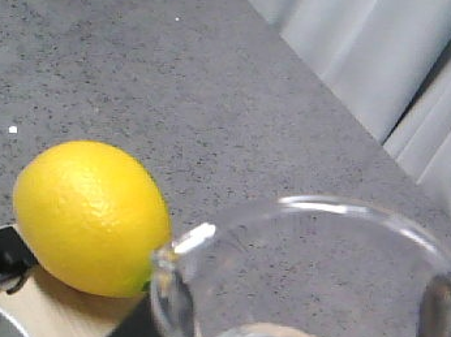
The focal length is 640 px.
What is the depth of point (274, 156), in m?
0.536
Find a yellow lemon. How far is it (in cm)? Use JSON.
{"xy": [91, 212], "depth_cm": 28.5}
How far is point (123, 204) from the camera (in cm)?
29.2
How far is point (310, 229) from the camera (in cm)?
12.0
